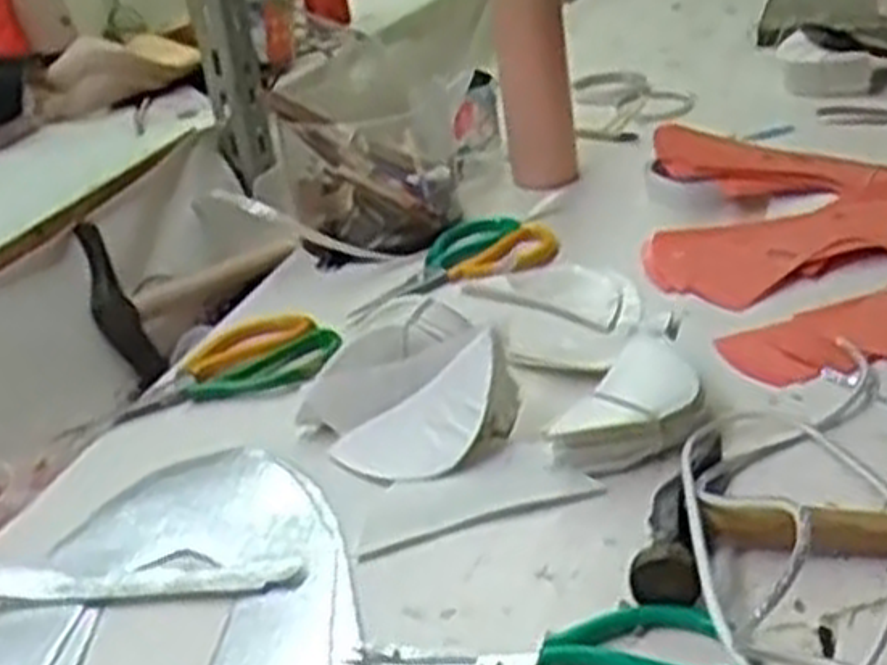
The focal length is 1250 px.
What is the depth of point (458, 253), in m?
0.972
